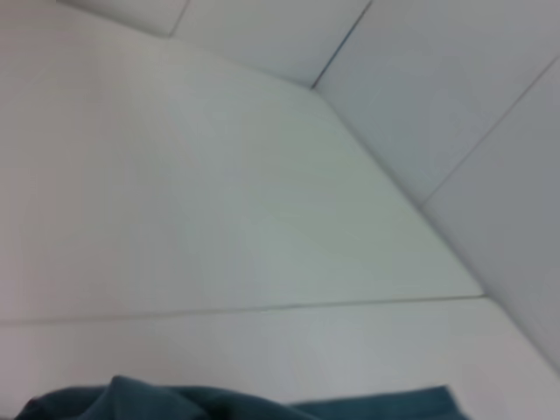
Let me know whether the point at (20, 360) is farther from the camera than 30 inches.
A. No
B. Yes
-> A
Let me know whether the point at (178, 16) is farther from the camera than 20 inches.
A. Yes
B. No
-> A
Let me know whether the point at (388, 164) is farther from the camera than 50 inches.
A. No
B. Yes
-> A
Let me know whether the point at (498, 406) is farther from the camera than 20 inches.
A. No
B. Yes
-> B
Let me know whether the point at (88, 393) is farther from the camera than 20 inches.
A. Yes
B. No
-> B
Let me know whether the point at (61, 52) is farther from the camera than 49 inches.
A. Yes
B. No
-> B
